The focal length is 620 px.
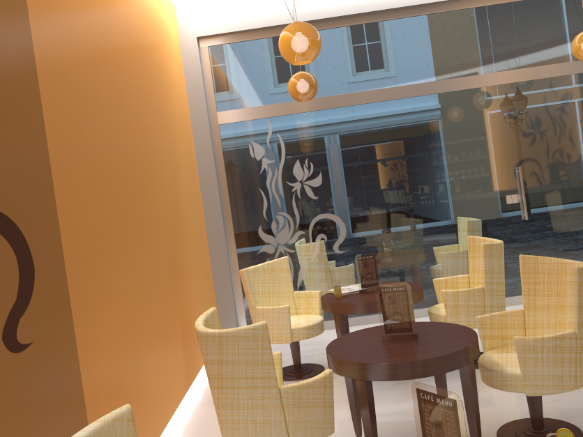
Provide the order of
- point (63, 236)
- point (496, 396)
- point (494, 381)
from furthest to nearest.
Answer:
point (496, 396)
point (494, 381)
point (63, 236)

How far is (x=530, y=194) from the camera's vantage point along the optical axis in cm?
699

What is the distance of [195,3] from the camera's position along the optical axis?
22.7 feet

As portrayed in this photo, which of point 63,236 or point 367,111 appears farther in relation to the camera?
point 367,111

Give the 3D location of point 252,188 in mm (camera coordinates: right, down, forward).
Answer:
(-451, -345, 7079)

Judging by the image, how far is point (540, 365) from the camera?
3327 mm

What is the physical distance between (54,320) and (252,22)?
16.1 feet

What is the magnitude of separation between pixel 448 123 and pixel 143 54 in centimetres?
353

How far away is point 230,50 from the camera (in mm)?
7014

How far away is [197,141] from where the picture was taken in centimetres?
698

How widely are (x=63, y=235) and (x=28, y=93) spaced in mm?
698

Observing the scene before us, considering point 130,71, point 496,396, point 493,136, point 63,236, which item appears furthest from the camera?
point 493,136

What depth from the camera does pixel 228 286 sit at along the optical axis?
705 centimetres

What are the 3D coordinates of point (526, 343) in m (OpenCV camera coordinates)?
(1.25, 0.67, 3.32)

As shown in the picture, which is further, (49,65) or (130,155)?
(130,155)

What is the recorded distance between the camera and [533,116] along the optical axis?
22.8 ft

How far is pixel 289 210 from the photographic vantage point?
708 centimetres

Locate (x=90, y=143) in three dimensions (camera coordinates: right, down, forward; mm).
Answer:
(-1172, -435, 3594)

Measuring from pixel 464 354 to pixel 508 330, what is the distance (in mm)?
824

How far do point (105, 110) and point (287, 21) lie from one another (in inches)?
138

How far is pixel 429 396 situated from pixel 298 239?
5.31 meters

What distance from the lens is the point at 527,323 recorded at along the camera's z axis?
395 centimetres

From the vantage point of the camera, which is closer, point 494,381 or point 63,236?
point 63,236
